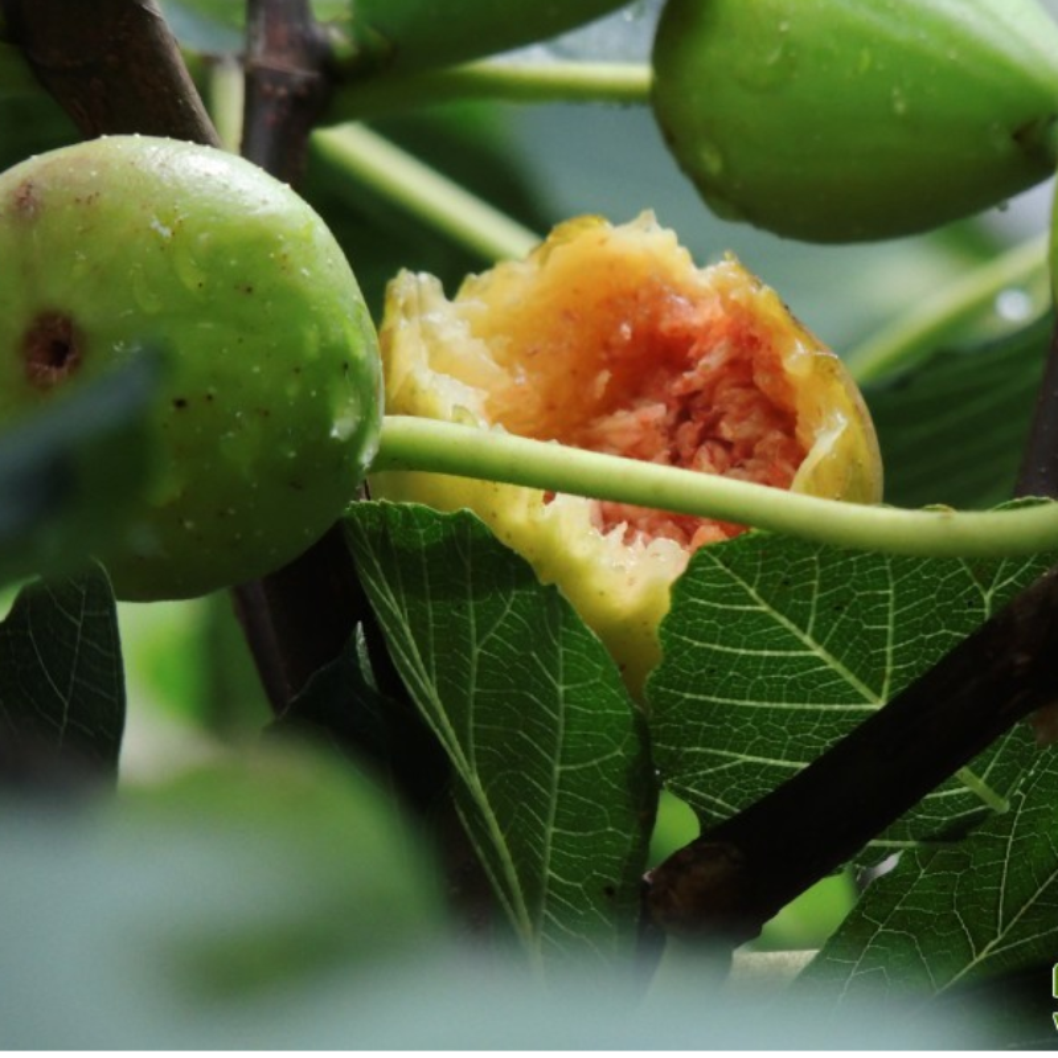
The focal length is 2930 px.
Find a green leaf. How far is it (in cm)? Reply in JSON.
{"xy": [517, 725], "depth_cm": 25.4}
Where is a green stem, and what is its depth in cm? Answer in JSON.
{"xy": [496, 86], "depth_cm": 31.2}
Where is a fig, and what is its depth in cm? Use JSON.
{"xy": [619, 396], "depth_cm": 31.2}
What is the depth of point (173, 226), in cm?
22.2
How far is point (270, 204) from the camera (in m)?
0.225
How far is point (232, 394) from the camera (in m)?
0.221
